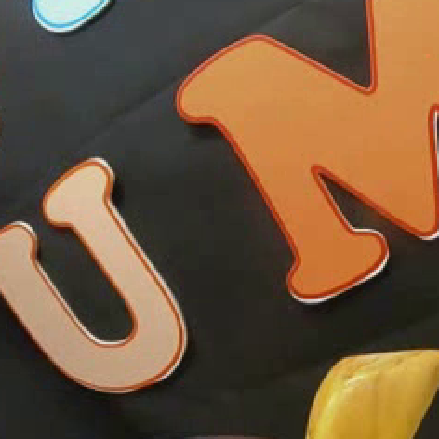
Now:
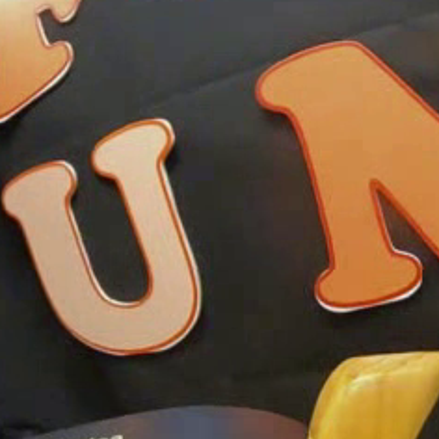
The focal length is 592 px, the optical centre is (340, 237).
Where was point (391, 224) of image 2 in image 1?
[343, 204]
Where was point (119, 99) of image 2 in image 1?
[53, 147]
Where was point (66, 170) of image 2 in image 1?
[23, 228]
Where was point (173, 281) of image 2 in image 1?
[154, 310]
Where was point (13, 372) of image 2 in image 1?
[36, 431]
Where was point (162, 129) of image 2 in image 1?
[100, 167]
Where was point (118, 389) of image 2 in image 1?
[136, 424]
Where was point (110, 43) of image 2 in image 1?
[29, 95]
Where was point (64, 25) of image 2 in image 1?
out of view
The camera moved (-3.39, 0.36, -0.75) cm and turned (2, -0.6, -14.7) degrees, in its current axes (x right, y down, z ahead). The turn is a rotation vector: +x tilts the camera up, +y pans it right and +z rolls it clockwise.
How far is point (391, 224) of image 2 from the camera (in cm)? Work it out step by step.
Same point in image 1: (343, 204)
Lens distortion: too large to triangulate
Depth ≈ 60.9 cm
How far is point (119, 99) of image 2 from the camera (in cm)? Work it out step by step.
Same point in image 1: (53, 147)
Lens distortion: too large to triangulate
Depth ≈ 67.3 cm
